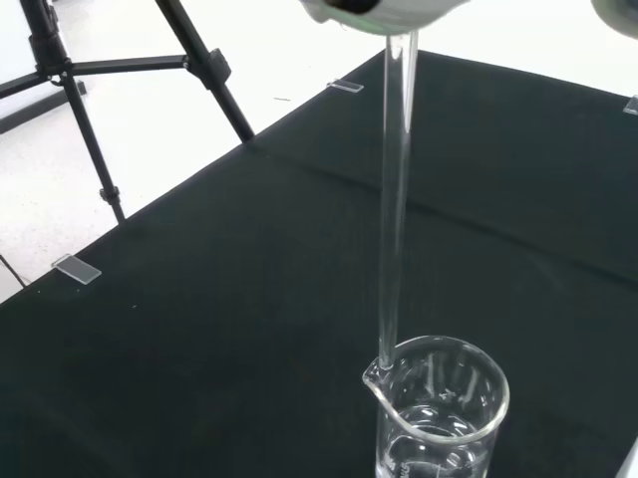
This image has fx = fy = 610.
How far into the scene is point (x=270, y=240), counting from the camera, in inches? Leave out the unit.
22.5
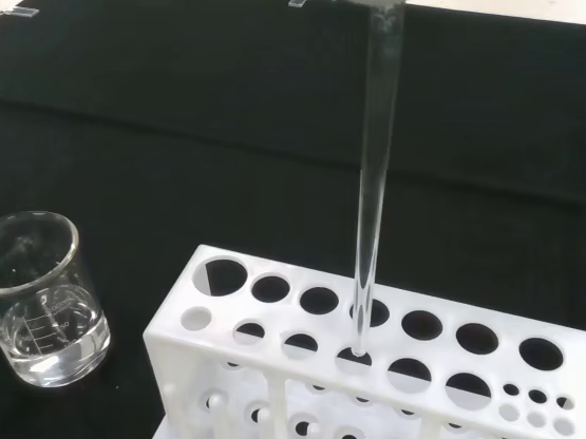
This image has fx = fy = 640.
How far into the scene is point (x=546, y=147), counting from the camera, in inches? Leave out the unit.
23.5
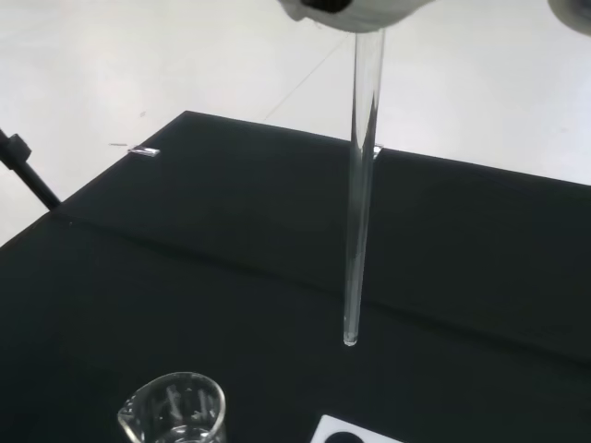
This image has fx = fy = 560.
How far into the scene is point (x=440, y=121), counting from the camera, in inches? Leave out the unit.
96.4
